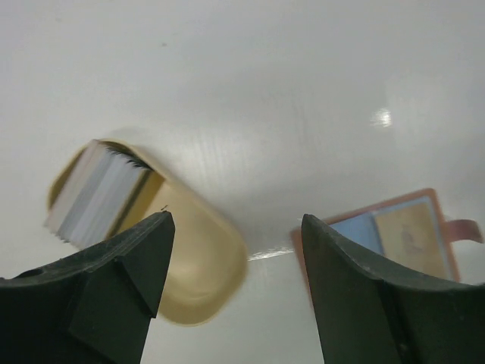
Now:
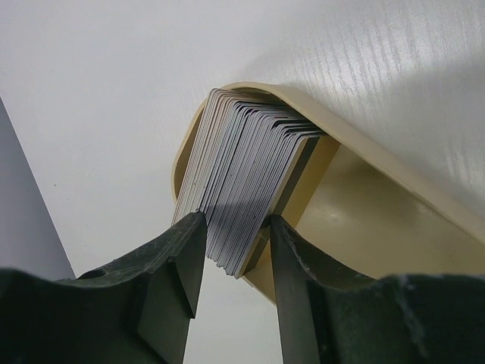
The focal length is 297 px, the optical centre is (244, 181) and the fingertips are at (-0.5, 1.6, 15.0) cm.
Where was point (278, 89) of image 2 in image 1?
[134, 147]
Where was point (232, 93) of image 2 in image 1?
[104, 143]
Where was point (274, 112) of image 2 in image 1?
[128, 156]
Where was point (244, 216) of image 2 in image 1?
[104, 214]
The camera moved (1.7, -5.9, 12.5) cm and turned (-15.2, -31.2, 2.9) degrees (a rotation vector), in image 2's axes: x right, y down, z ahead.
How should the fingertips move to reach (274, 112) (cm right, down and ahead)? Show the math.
In image 1: (128, 156)
Lens distortion: small
Without the rotation = (128, 156) rotated by (15.2, 31.2, -2.9) degrees = (292, 77)
Shift in y = 77 - 112 = -35 px
Pixels from centre = 77 - 181 = -104 px
Depth = (focal length · move down - pixels from centre · move ahead) / shift = (297 · (-5.9) - (-104) · 12.5) / (-35) = (-1752.3 - (-1300)) / (-35) = -452.3 / (-35) = 12.9 cm
Right of the camera = (x - centre x) · depth / focal length = (274 - 244) · 12.9 / 297 = 1.3 cm
Down from the camera = (y - centre y) · depth / focal length = (112 - 181) · 12.9 / 297 = -3.0 cm
Offset = (right, down, depth) - fingertips = (1.3, -3.0, 12.9) - (-0.5, 1.6, 15.0) = (1.8, -4.6, -2.1) cm
Between the fingers? no
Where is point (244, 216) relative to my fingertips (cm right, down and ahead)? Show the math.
In image 1: (104, 214)
Lens distortion: small
Without the rotation = (104, 214) rotated by (15.2, 31.2, -2.9) degrees = (275, 136)
Shift in y = 136 - 216 = -80 px
Pixels from centre = 136 - 181 = -45 px
Depth = (focal length · move down - pixels from centre · move ahead) / shift = (297 · (-5.9) - (-45) · 12.5) / (-80) = (-1752.3 - (-562.5)) / (-80) = -1189.8 / (-80) = 14.9 cm
Right of the camera = (x - centre x) · depth / focal length = (244 - 244) · 14.9 / 297 = 0.0 cm
Down from the camera = (y - centre y) · depth / focal length = (216 - 181) · 14.9 / 297 = 1.8 cm
Offset = (right, down, depth) - fingertips = (0.0, 1.8, 14.9) - (-0.5, 1.6, 15.0) = (0.5, 0.2, -0.1) cm
Between the fingers? yes
